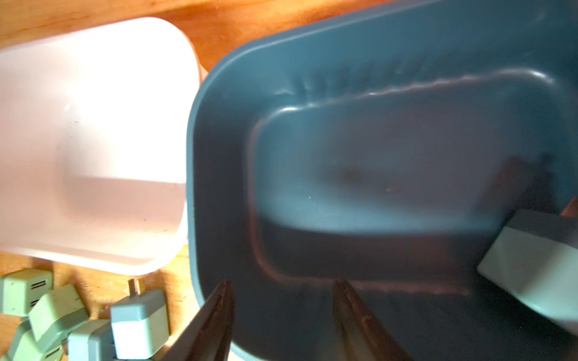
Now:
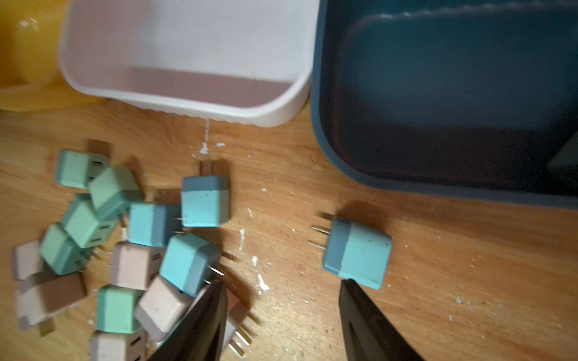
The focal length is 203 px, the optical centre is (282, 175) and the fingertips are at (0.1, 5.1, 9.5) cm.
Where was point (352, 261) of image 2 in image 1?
out of view
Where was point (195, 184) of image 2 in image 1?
[122, 314]
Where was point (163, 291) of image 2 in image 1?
out of view
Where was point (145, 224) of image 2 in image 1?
[83, 357]
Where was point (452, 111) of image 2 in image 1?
[372, 209]
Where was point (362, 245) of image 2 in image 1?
out of view
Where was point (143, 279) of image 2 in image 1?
out of view
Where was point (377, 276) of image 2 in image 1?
out of view
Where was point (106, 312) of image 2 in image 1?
out of view
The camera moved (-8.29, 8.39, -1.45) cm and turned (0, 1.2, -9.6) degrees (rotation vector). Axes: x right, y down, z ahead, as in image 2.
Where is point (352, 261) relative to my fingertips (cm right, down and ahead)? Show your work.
In image 1: out of view, so can't triangulate
Depth ≈ 15.8 cm
Right of the camera ≈ 5.5 cm
Down from the camera ≈ 6.3 cm
Offset = (right, down, depth) − fingertips = (5.5, 6.3, 15.8) − (0.1, 5.1, 9.5) = (5.4, 1.2, 6.3) cm
Between the fingers? no
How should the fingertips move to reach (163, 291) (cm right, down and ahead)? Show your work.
In image 1: out of view, so can't triangulate
Depth ≈ 19.5 cm
Right of the camera ≈ -11.4 cm
Down from the camera ≈ 10.5 cm
Offset = (right, down, depth) − fingertips = (-11.4, 10.5, 19.5) − (0.1, 5.1, 9.5) = (-11.5, 5.4, 10.0) cm
Between the fingers? no
